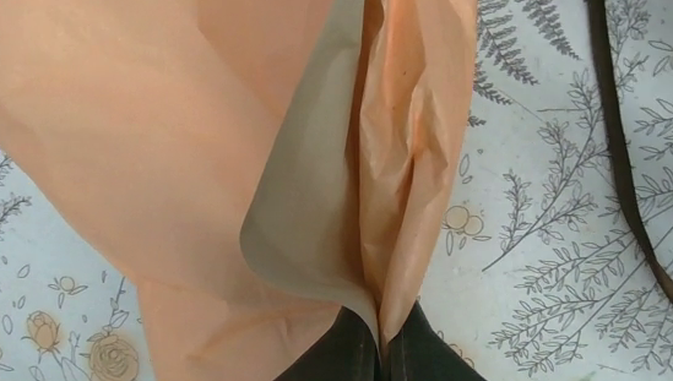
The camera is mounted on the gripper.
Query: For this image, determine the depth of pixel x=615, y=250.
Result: Looks like 0.202 metres.
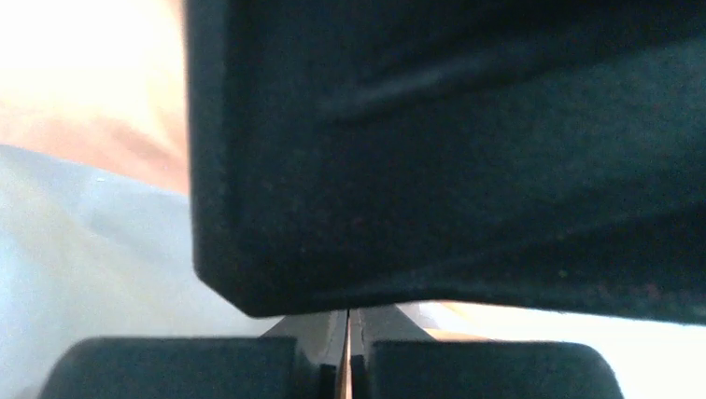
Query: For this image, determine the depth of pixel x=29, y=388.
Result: Looks like 0.133 metres.
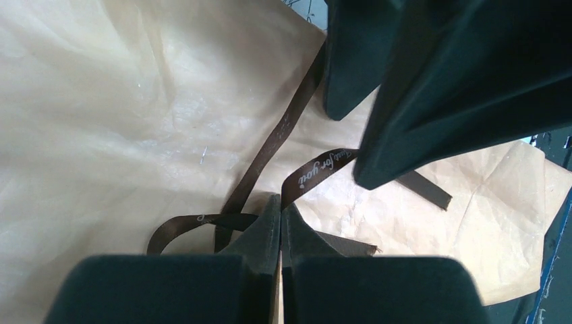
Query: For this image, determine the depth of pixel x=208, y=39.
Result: Looks like 0.123 metres.
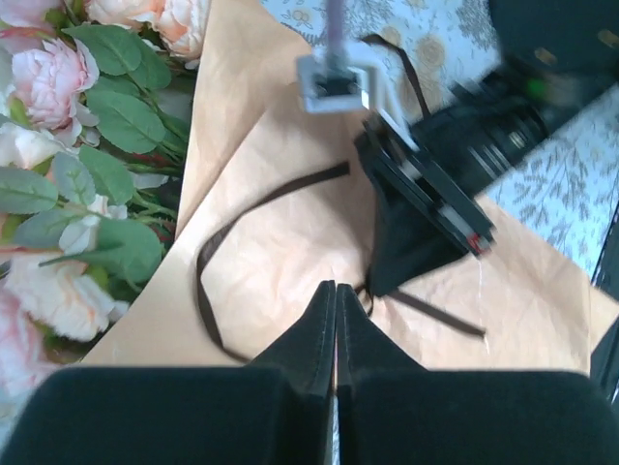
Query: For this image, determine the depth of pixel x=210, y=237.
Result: Looks like 0.271 metres.
